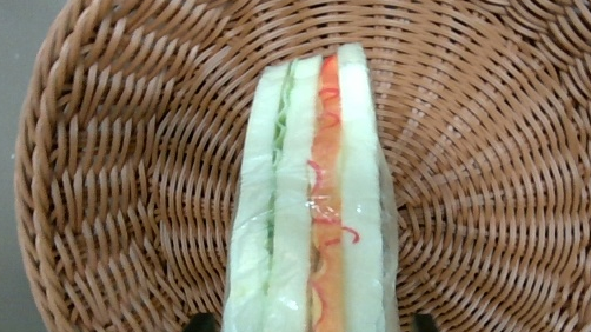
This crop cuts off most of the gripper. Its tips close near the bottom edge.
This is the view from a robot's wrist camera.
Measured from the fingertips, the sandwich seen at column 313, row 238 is 1.6 inches away.
